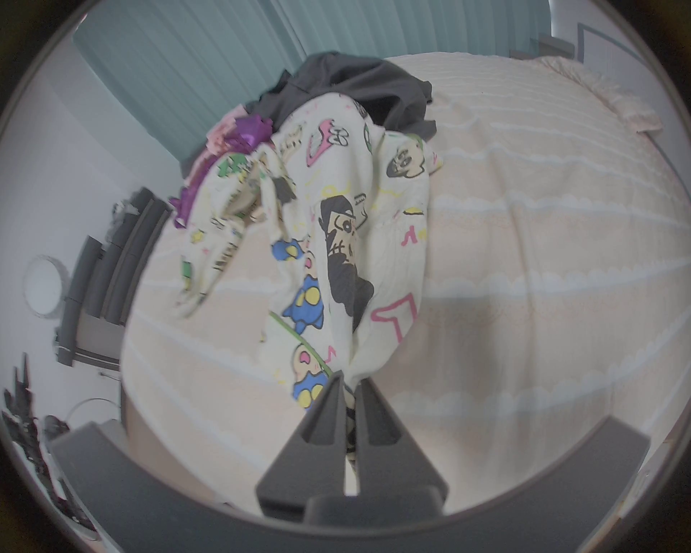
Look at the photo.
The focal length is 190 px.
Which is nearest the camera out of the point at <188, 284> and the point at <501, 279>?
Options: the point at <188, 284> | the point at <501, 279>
the point at <501, 279>
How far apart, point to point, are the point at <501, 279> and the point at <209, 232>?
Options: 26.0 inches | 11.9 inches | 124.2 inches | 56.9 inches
11.9 inches
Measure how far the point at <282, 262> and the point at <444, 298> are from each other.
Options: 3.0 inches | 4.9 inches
4.9 inches
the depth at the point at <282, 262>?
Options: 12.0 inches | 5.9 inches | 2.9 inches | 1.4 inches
5.9 inches
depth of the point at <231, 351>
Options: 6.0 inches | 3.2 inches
6.0 inches
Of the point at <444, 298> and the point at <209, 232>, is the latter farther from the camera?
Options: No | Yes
Yes
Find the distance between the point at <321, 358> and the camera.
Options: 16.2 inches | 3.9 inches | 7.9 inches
3.9 inches
